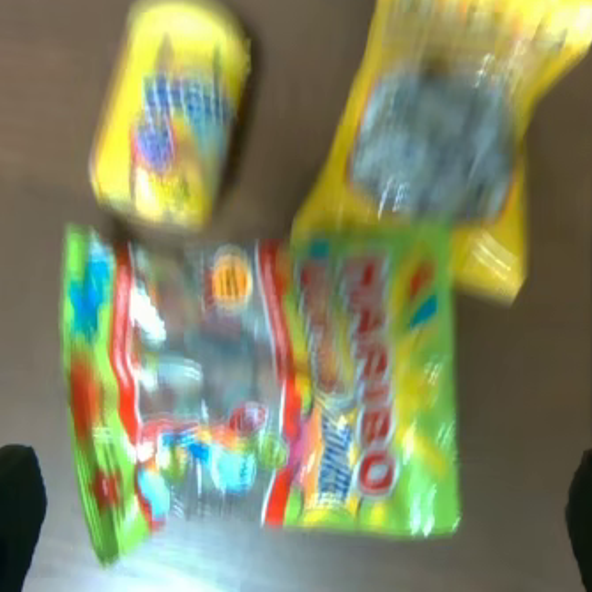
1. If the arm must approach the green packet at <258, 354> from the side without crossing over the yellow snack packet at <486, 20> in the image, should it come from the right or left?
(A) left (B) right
(A)
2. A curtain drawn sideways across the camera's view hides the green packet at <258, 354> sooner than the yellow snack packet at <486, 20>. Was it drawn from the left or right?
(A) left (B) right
(A)
